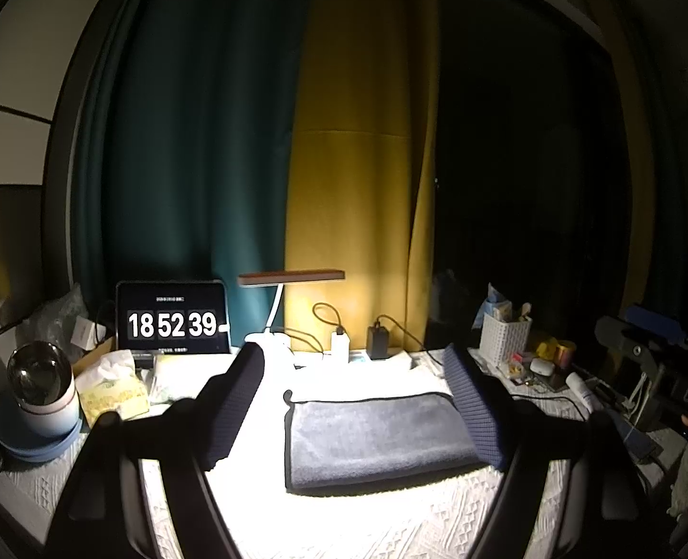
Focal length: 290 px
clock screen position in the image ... (172, 319)
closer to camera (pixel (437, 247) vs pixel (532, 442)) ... pixel (532, 442)
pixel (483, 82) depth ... 596mm
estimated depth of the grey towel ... 400mm
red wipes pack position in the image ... no red wipes pack visible
